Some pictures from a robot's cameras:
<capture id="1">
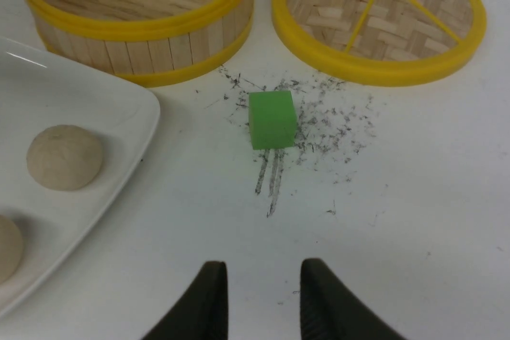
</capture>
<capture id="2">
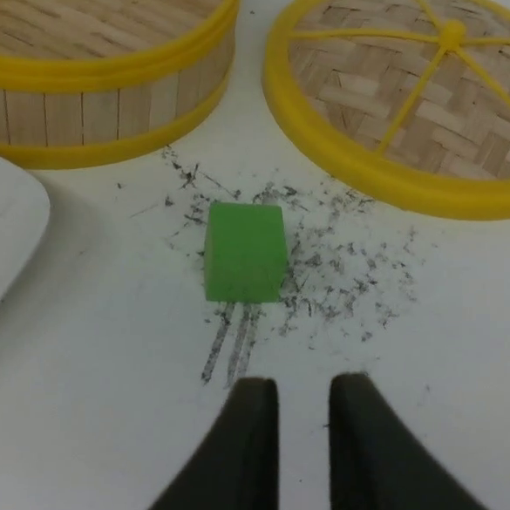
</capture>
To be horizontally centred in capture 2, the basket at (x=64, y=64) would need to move right.
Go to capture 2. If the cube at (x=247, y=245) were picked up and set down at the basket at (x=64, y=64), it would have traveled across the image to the left.
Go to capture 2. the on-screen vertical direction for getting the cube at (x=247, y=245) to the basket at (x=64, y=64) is up
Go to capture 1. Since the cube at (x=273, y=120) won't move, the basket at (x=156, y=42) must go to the right in the image to meet it.
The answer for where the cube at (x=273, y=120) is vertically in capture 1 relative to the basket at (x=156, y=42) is down.
